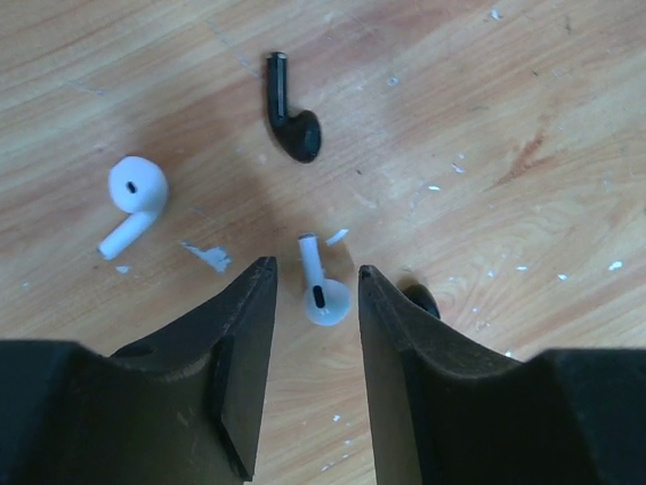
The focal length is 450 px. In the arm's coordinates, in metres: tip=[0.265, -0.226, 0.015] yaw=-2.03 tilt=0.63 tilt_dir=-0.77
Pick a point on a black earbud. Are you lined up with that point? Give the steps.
Black earbud: pixel (297, 134)
Spot straight below the gripper: (311, 267)
Offset right in the image ≈ -0.007 m
Offset up in the image ≈ 0.046 m
Image right, in the arm's axes = (cos(yaw), sin(yaw)) = (cos(-2.03), sin(-2.03)) = (-0.443, -0.896)
Image up, in the arm's axes = (-sin(yaw), cos(yaw)) = (0.896, -0.443)
Move = offset right × image right + offset up × image up = -0.007 × (-0.443, -0.896) + 0.046 × (0.896, -0.443) = (0.044, -0.014) m
New position = tip + move = (0.265, -0.226) + (0.044, -0.014) = (0.309, -0.240) m
Length of the move = √(0.044² + (-0.014)²) = 0.046 m
Lined up (within 0.02 m)? 0.046 ≥ 0.02, so no
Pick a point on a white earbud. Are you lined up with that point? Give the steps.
White earbud: pixel (137, 182)
Spot straight below the gripper: (311, 267)
Offset right in the image ≈ -0.051 m
Offset up in the image ≈ 0.033 m
Image right, in the arm's axes = (cos(yaw), sin(yaw)) = (cos(-2.03), sin(-2.03)) = (-0.443, -0.896)
Image up, in the arm's axes = (-sin(yaw), cos(yaw)) = (0.896, -0.443)
Move = offset right × image right + offset up × image up = -0.051 × (-0.443, -0.896) + 0.033 × (0.896, -0.443) = (0.052, 0.031) m
New position = tip + move = (0.265, -0.226) + (0.052, 0.031) = (0.317, -0.195) m
Length of the move = √(0.052² + 0.031²) = 0.061 m
Lined up (within 0.02 m)? 0.061 ≥ 0.02, so no
